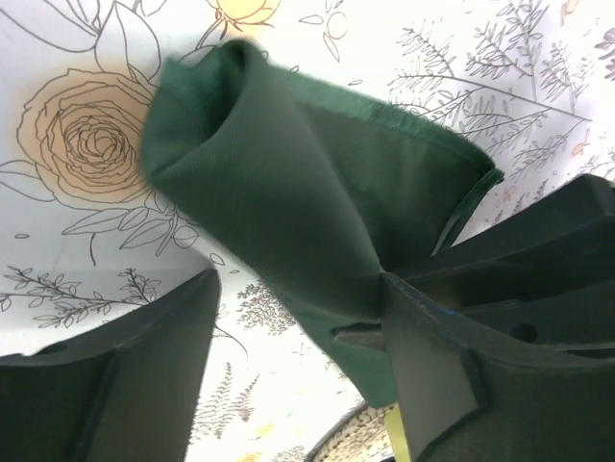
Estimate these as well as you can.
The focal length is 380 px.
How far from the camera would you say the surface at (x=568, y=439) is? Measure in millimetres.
48 millimetres
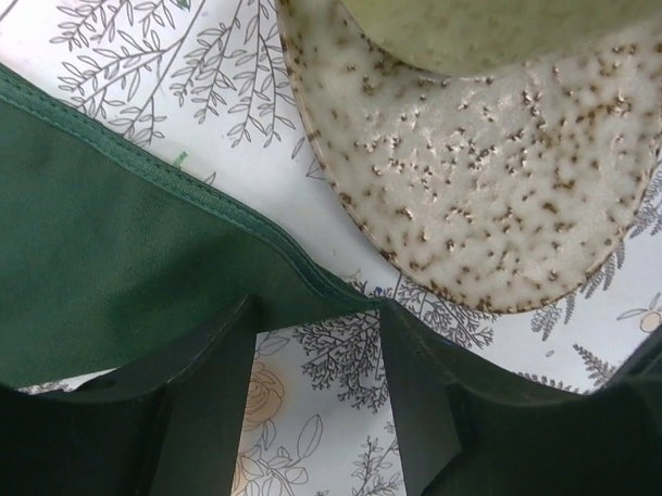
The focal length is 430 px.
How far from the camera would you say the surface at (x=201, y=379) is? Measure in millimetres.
83 millimetres
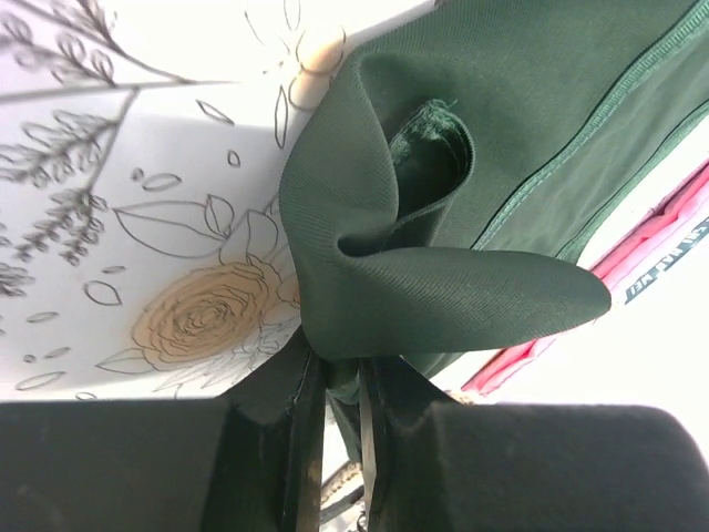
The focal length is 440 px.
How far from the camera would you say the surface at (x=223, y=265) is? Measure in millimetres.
104 millimetres
